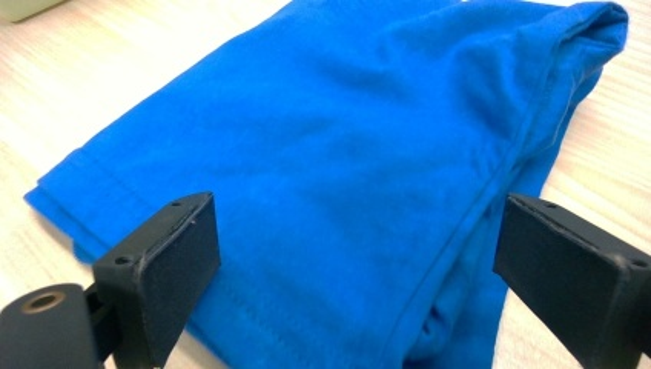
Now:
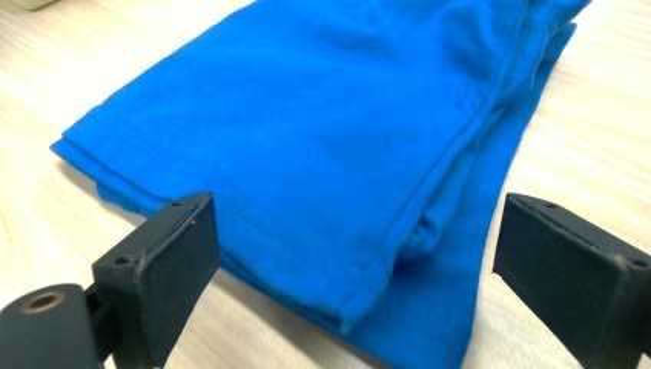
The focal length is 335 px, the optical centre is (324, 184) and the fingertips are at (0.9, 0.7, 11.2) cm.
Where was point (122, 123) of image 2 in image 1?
[102, 172]
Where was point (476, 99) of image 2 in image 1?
[494, 159]
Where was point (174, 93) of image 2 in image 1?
[161, 136]
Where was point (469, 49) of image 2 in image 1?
[487, 99]
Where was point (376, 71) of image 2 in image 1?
[384, 118]
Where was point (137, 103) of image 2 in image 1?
[121, 148]
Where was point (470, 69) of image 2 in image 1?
[488, 122]
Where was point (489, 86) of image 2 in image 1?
[508, 145]
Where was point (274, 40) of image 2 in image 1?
[273, 75]
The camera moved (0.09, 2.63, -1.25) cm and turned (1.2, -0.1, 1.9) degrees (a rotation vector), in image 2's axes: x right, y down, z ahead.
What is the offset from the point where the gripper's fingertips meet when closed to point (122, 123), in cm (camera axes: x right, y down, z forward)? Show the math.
Same point in image 1: (102, 172)
Lens distortion: small
Corrected for the turn = (102, 172) rotated by (-1.2, 0.1, -1.9) degrees = (103, 186)
Disparity in y = 186 - 123 = 63 px
Pixels from centre = 186 - 184 = 2 px
Depth = (focal length × move down - pixels from centre × move ahead) / disparity = (335 × 2.63 - 2 × (-1.25)) / 63 = (881.05 - (-2.5)) / 63 = 883.55 / 63 = 14.0 cm
Right of the camera ≈ -8.6 cm
Down from the camera ≈ -2.6 cm
Offset = (right, down, depth) - fingertips = (-8.6, -2.6, 14.0) - (0.9, 0.7, 11.2) = (-9.5, -3.3, 2.8) cm
Between the fingers? no
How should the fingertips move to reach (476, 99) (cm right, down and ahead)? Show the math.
Same point in image 1: (494, 159)
Lens distortion: small
Corrected for the turn = (494, 159) rotated by (-1.2, 0.1, -1.9) degrees = (494, 160)
Disparity in y = 160 - 99 = 61 px
Pixels from centre = 160 - 184 = -24 px
Depth = (focal length × move down - pixels from centre × move ahead) / disparity = (335 × 2.63 - (-24) × (-1.25)) / 61 = (881.05 - 30) / 61 = 851.05 / 61 = 14.0 cm
Right of the camera = (x - centre x) × depth / focal length = (476 - 324) × 14.0 / 335 = 6.4 cm
Down from the camera = (y - centre y) × depth / focal length = (99 - 184) × 14.0 / 335 = -3.6 cm
Offset = (right, down, depth) - fingertips = (6.4, -3.6, 14.0) - (0.9, 0.7, 11.2) = (5.5, -4.3, 2.8) cm
Between the fingers? no
